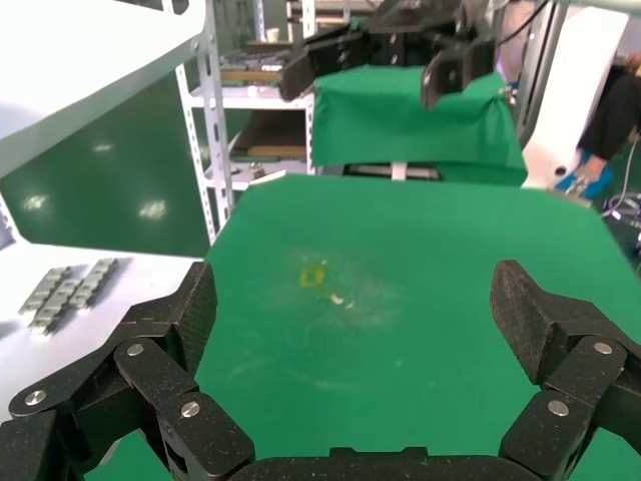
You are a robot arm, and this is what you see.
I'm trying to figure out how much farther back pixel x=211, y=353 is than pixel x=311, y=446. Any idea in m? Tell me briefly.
Just about 0.097 m.
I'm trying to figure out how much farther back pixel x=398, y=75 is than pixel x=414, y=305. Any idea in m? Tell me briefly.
Just about 1.041 m.
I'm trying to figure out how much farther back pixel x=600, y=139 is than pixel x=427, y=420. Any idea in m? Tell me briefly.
Just about 1.750 m.
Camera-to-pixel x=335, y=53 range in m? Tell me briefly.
Looks like 0.344 m.
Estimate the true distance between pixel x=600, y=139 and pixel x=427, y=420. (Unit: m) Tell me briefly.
Just about 2.303 m.
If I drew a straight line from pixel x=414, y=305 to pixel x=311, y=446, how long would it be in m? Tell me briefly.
About 0.251 m, straight-line.
